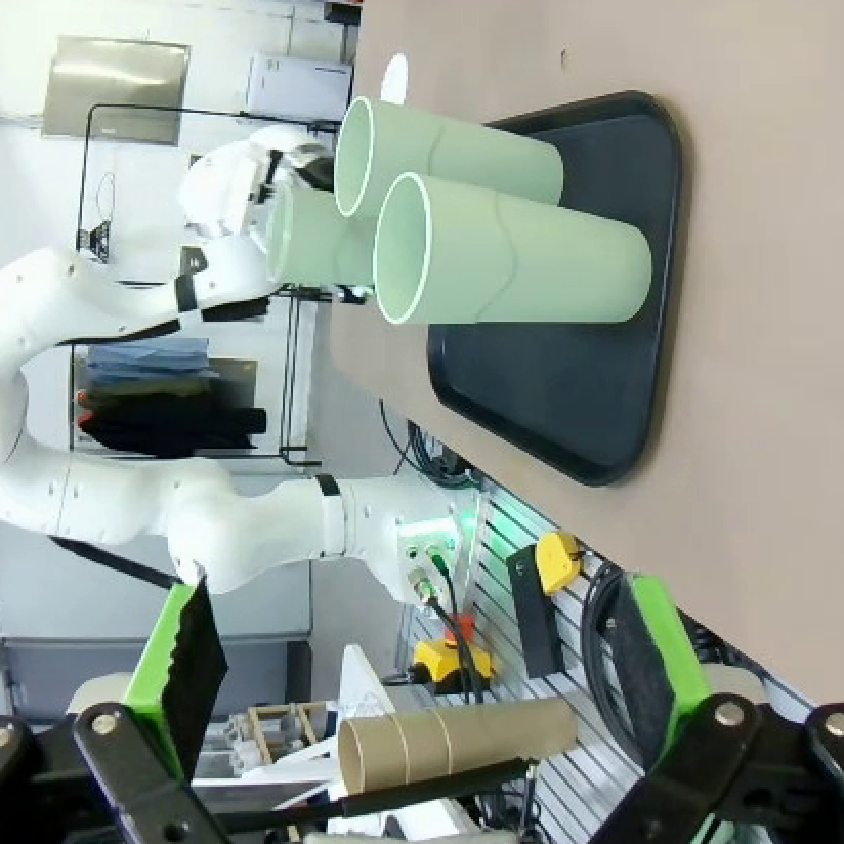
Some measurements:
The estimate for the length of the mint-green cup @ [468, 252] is 6.7 in.
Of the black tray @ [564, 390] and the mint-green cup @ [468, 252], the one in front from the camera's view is the mint-green cup.
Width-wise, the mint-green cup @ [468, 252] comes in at 2.8 in.
